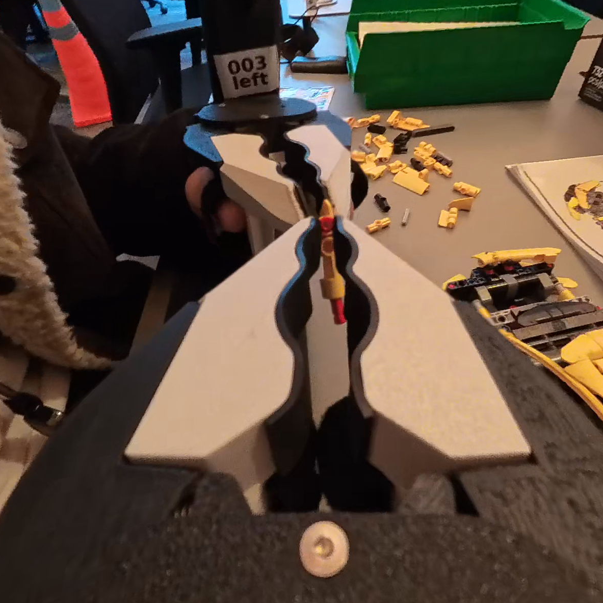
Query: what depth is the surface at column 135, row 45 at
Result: approx. 85.5 centimeters
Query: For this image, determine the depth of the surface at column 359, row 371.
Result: approx. 7.9 centimeters
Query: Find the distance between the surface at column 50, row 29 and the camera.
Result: approx. 185.2 centimeters
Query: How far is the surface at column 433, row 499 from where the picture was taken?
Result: approx. 5.9 centimeters
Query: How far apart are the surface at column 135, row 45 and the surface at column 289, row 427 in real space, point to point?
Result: approx. 102.6 centimeters
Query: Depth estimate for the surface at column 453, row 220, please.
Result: approx. 36.9 centimeters
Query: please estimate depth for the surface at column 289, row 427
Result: approx. 7.4 centimeters
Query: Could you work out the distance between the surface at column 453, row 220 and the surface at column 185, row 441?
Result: approx. 35.4 centimeters
